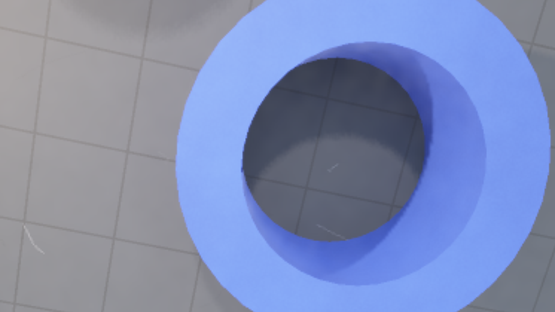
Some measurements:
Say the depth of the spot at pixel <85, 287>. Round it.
approximately 0.19 meters
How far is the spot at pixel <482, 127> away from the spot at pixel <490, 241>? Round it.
approximately 0.04 meters
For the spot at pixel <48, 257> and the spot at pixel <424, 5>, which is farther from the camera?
the spot at pixel <48, 257>
